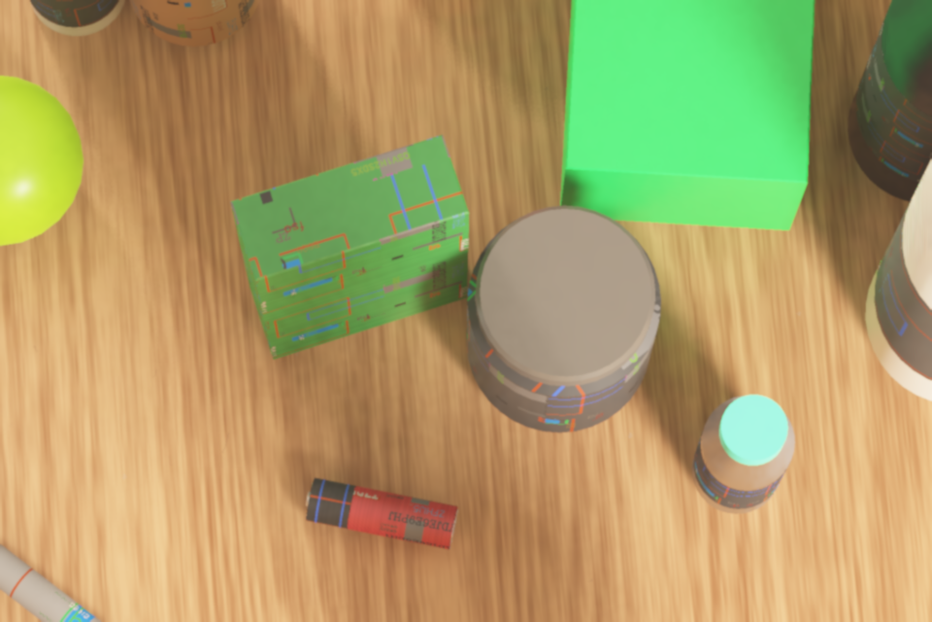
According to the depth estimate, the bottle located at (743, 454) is 174 centimetres from the camera.
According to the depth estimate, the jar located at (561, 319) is 175 centimetres from the camera.
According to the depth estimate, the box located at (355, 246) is 169 centimetres from the camera.
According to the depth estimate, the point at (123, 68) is 189 centimetres from the camera.
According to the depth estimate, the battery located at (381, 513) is 183 centimetres from the camera.
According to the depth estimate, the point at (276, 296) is 173 centimetres from the camera.
